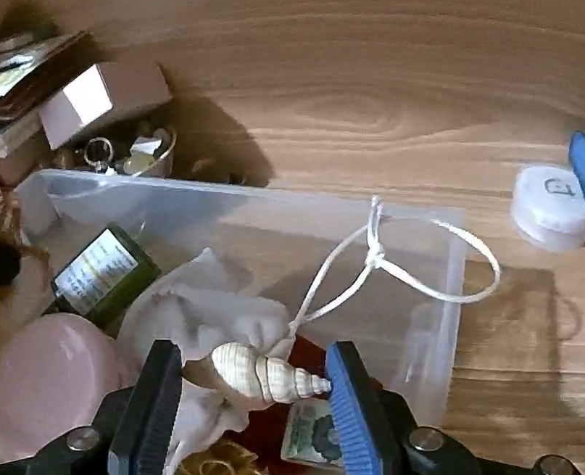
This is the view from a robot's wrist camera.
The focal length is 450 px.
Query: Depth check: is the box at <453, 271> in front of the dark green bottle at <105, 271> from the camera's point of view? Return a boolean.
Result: True
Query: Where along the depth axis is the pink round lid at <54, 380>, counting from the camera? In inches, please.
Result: Looks like 5.3 inches.
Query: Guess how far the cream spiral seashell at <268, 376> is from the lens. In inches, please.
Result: Close to 4.5 inches.
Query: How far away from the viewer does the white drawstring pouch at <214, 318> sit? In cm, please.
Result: Approximately 16.0 centimetres.
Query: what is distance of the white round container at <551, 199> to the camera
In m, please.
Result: Estimated at 0.259 metres.
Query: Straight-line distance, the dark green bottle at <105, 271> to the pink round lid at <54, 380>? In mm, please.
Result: Around 87 millimetres, point to point.
